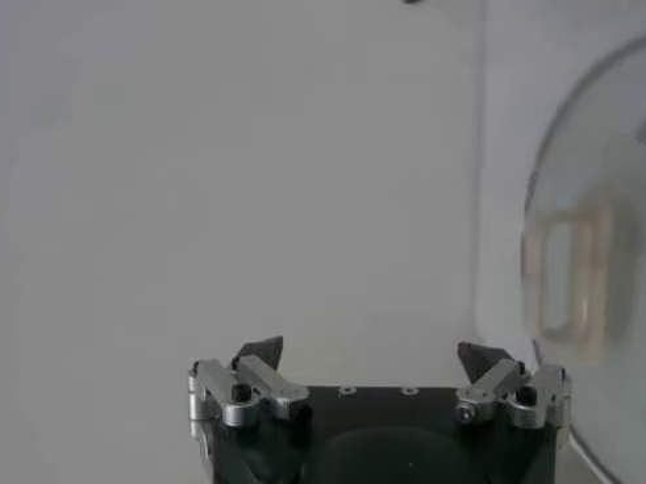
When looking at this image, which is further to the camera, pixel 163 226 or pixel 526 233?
pixel 163 226

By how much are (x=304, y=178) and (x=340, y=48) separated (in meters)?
0.155

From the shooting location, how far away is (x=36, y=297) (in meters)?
0.554

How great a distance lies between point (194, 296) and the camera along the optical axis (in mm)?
562

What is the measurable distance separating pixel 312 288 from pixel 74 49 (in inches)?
15.14

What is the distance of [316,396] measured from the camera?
16.6cm

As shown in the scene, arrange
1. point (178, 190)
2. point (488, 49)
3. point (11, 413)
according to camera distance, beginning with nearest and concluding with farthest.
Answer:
point (488, 49) → point (178, 190) → point (11, 413)

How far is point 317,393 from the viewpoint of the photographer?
16.7 cm

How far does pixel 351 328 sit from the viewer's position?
22.76 inches

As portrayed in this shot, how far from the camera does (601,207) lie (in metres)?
0.278

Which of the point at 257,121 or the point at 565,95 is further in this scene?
the point at 257,121

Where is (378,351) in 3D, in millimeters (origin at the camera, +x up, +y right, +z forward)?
(-149, 76, 586)

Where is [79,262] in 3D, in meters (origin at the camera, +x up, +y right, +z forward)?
(-0.025, -0.298, 0.547)

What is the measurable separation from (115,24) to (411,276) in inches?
17.81

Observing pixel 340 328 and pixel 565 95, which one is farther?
pixel 340 328

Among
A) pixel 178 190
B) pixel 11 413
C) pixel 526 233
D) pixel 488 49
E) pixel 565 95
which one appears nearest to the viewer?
pixel 565 95

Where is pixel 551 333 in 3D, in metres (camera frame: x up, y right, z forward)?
(-0.079, 0.199, 0.363)

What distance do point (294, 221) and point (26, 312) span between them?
1.155 feet

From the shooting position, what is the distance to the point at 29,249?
0.540 metres

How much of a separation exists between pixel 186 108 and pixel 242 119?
0.065 metres

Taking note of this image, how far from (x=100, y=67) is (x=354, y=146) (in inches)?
11.76

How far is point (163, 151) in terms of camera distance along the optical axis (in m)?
0.520

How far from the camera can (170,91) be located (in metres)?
0.505
